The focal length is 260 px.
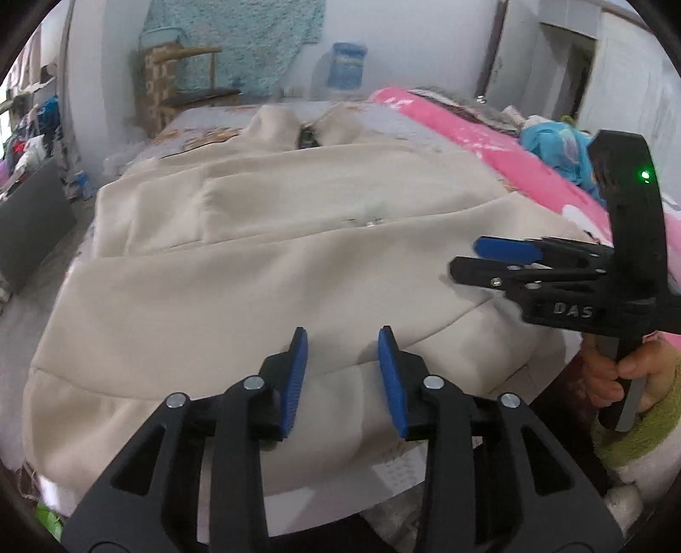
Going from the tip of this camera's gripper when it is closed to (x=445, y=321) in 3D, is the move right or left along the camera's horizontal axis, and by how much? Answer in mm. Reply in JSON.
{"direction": "right", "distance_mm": 61}

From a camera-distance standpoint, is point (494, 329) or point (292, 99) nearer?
point (494, 329)

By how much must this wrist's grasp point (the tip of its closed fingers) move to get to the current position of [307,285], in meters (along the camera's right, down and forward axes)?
(-0.019, -0.027, 0.015)

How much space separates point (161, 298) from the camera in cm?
12.0

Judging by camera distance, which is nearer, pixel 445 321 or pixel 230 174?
pixel 445 321

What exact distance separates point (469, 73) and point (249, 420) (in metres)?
2.85

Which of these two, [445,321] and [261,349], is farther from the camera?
[445,321]

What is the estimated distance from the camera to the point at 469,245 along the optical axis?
0.653 ft

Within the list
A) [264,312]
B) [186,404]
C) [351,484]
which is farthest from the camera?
[264,312]

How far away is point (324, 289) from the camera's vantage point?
0.14m

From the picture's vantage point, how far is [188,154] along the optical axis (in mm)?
250

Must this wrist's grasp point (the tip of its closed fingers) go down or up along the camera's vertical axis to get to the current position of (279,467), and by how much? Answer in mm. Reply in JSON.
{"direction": "down", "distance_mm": 47}

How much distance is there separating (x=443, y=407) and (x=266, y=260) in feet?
0.40

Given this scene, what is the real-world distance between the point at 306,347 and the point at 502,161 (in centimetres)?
51.3

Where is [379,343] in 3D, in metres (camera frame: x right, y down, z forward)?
(0.017, 0.032, 0.114)

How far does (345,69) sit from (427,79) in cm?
81.3

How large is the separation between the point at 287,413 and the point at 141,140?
197.3cm

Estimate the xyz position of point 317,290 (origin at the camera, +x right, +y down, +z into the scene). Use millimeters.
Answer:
(-14, 11, 144)

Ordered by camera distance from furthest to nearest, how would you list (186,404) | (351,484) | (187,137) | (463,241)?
1. (187,137)
2. (463,241)
3. (351,484)
4. (186,404)

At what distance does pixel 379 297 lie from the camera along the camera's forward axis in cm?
14.9

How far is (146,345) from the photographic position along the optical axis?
4.08 inches

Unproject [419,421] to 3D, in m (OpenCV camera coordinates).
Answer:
(0.022, 0.042, 0.063)

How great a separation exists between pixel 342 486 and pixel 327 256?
0.13 m

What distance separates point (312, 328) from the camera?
129mm

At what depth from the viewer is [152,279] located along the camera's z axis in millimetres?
124

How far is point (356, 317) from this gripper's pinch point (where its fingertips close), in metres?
0.01

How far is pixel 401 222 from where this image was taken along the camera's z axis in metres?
0.19
